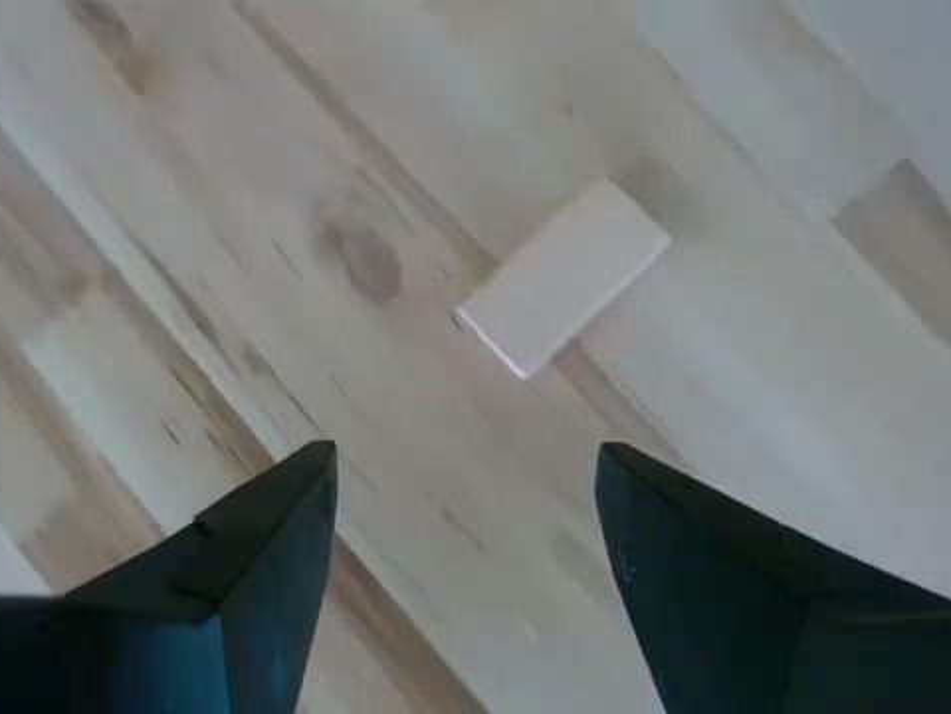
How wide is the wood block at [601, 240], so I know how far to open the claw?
1.2 inches.
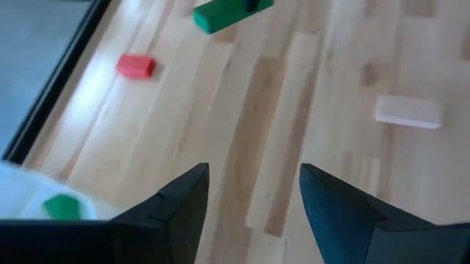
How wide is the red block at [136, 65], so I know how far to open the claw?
1.4 inches.
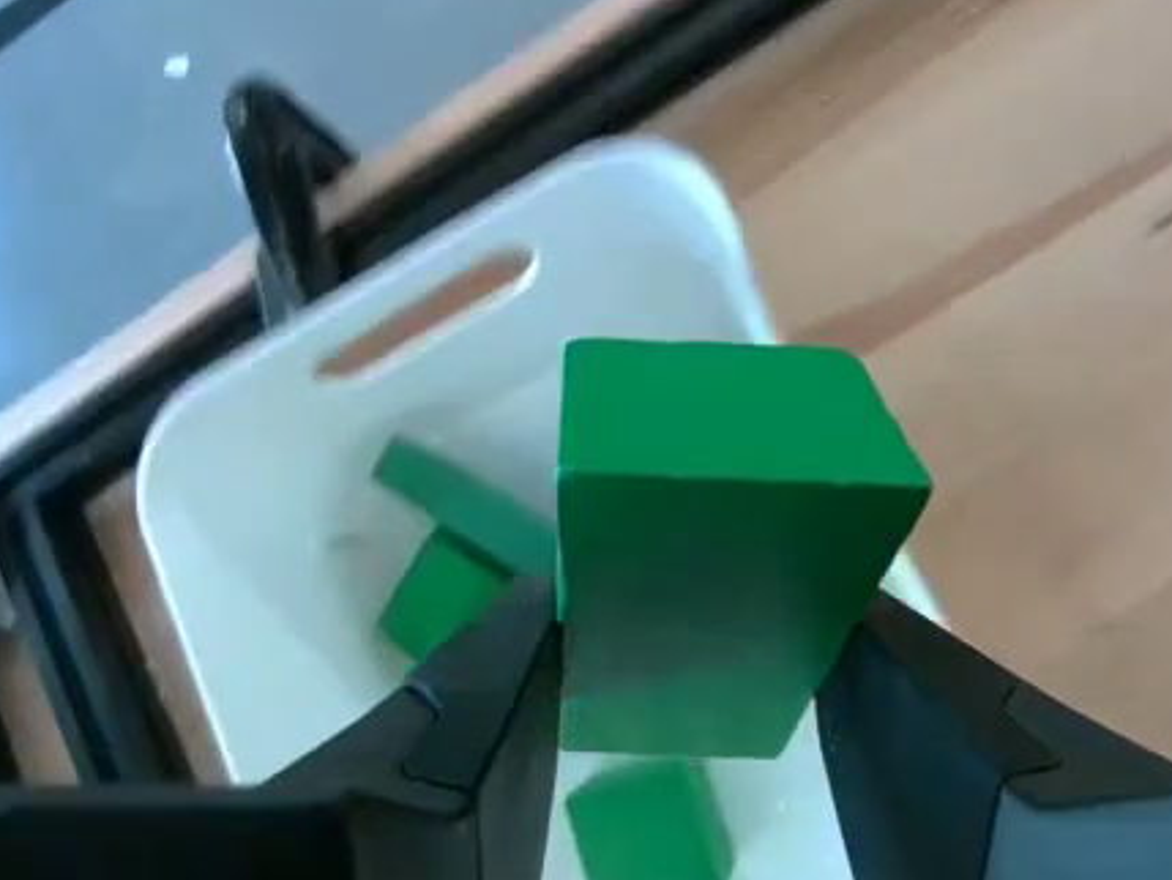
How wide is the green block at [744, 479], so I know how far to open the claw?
1.1 inches.
